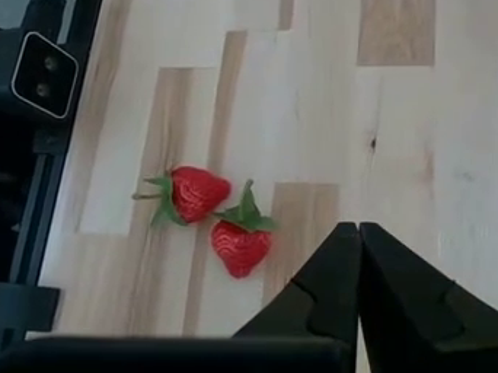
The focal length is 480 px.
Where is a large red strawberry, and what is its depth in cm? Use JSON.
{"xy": [194, 190], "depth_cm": 25.6}
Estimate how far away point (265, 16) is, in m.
0.31
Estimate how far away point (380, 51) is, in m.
0.29
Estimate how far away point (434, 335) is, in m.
0.06
